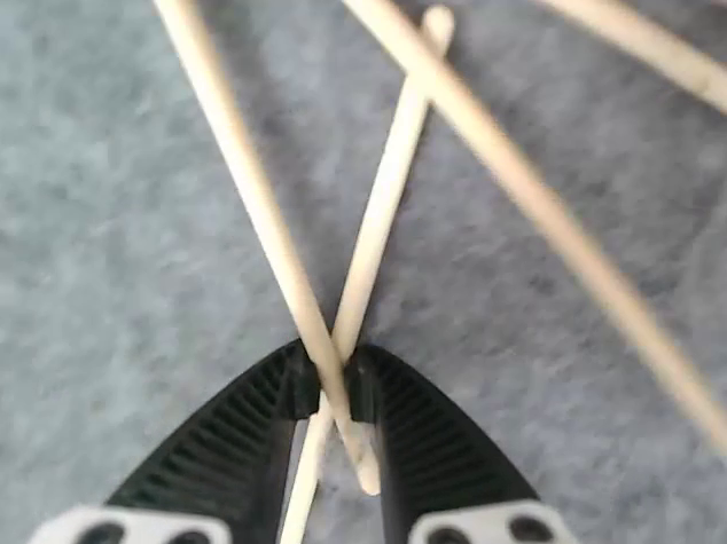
### how far away is the point at [206, 233] from the camera in this shot
11.1cm

### From where this photo was taken, how far away is the point at [711, 107]?
9.8cm

### Is the crossing chopstick at [391, 170] less than 6cm from the camera? Reply YES or NO.
NO

### depth of the gripped chopstick at [242, 182]
10.1cm

### Find out if the point at [151, 80] is farther than 6cm from the camera
Reply YES or NO.
YES

### Work out how far the point at [83, 502] is from the camera's viewpoint.
14.3cm

### The point at [1, 64] — depth?
9.8cm

### Is the point at [407, 46] nearer the camera than the point at [393, 365] is? Reply YES or NO.
YES

